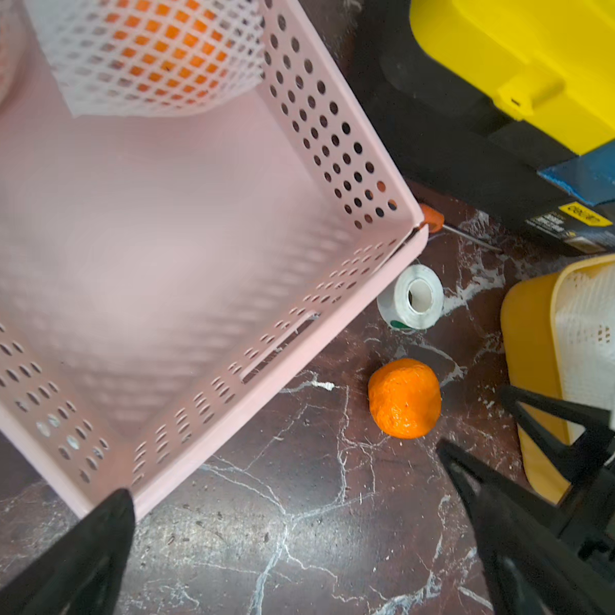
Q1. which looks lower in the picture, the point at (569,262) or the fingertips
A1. the fingertips

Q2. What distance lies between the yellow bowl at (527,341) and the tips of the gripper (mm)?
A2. 327

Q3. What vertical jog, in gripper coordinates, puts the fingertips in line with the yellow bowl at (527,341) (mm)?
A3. 92 down

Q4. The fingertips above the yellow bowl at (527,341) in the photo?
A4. no

